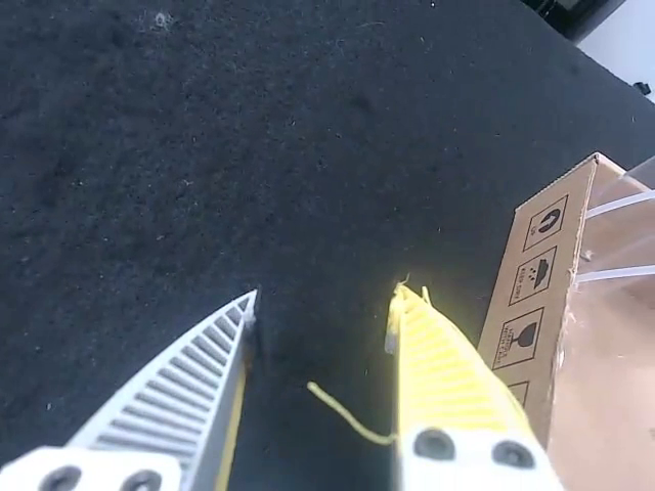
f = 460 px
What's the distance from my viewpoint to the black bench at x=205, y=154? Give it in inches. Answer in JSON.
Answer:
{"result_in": 7.5}
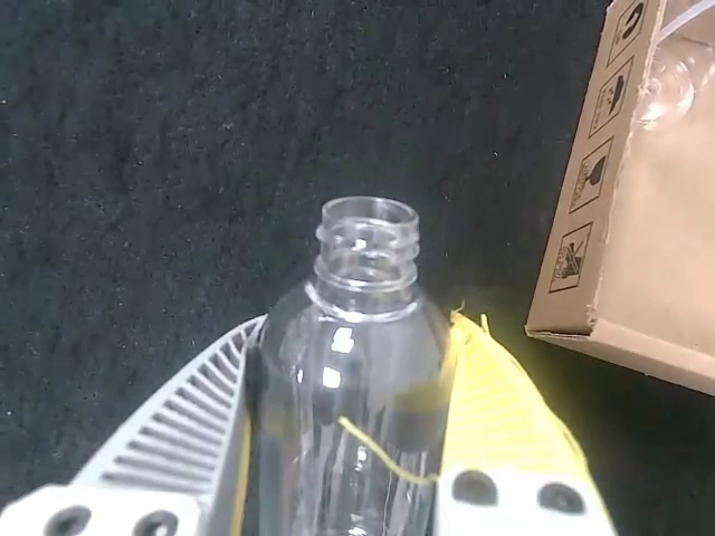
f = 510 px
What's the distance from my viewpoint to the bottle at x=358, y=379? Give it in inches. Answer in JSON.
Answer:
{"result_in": 4.0}
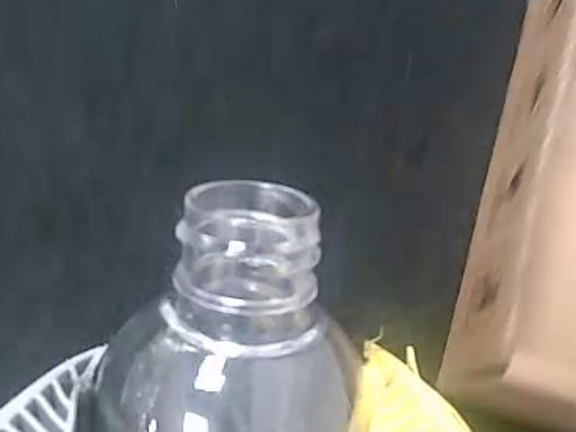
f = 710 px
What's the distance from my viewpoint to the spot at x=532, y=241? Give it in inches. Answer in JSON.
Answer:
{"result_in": 7.6}
